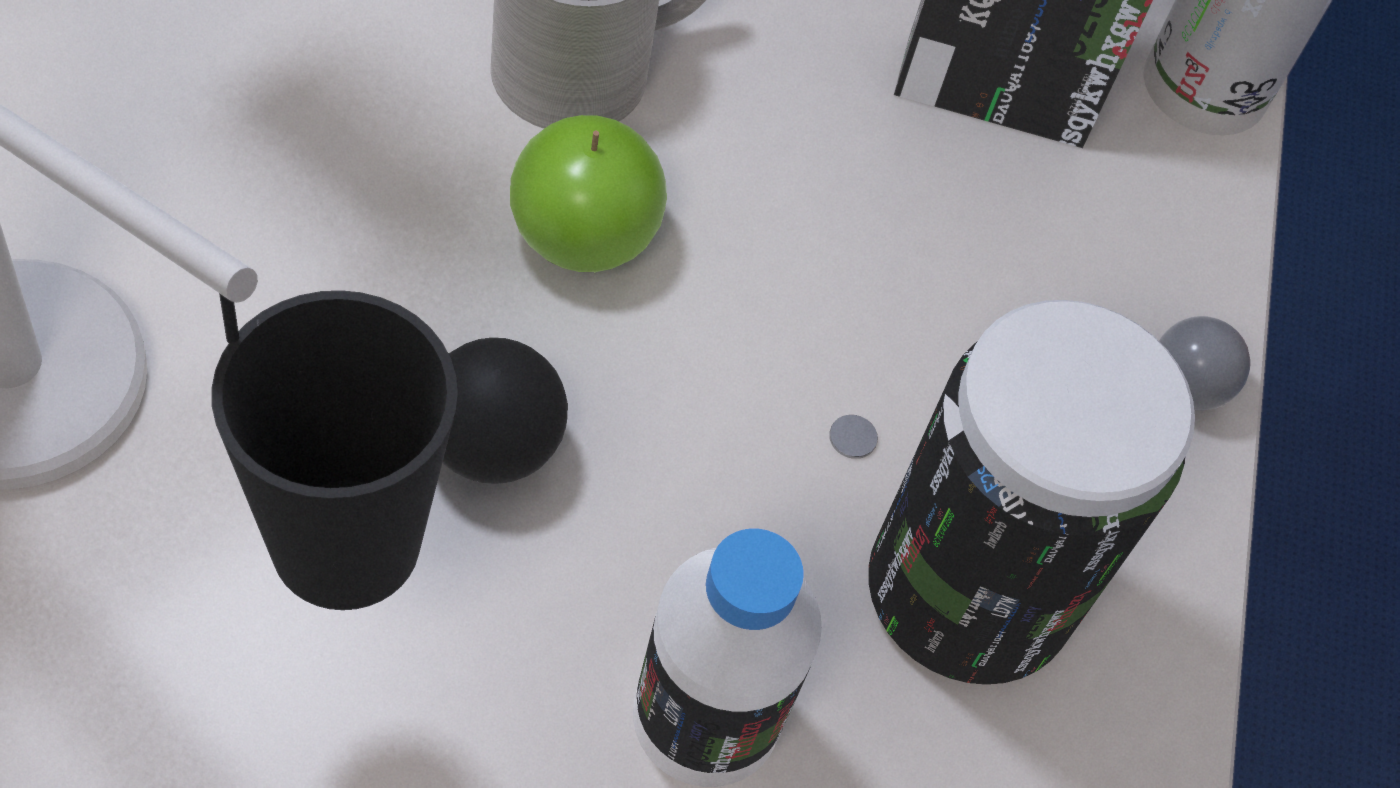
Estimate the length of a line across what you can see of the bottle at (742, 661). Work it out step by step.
Actual span ≈ 5.4 cm
Opposite edges: (651, 631), (803, 682)
Span in pixels = √((803 − 651)² + (682 − 631)²) = 160 px
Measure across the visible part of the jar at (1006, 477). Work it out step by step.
Actual span ≈ 8.1 cm
Opposite edges: (929, 422), (1123, 561)
Span in pixels = √((1123 − 929)² + (561 − 422)²) = 239 px
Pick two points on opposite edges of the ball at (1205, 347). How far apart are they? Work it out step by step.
Actual span ≈ 3.8 cm
Opposite edges: (1190, 318), (1231, 399)
Span in pixels = √((1231 − 1190)² + (399 − 318)²) = 91 px
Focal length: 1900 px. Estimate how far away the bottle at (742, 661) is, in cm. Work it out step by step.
Depth = focal length × actual span / span in pixels = 1900 × 5.4 / 160 = 64.1 cm
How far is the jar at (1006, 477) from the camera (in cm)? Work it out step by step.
Depth = focal length × actual span / span in pixels = 1900 × 8.1 / 239 = 64.4 cm
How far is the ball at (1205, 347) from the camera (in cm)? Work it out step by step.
Depth = focal length × actual span / span in pixels = 1900 × 3.8 / 91 = 79.3 cm
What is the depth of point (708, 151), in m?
0.854
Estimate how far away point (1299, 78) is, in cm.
214.8
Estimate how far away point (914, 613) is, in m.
0.708
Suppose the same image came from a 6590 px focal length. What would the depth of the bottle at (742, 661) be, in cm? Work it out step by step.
Depth = focal length × actual span / span in pixels = 6590 × 5.4 / 160 = 222.4 cm
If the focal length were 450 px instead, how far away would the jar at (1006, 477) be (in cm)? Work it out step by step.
Depth = focal length × actual span / span in pixels = 450 × 8.1 / 239 = 15.3 cm
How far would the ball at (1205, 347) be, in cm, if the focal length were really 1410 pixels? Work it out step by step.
Depth = focal length × actual span / span in pixels = 1410 × 3.8 / 91 = 58.9 cm
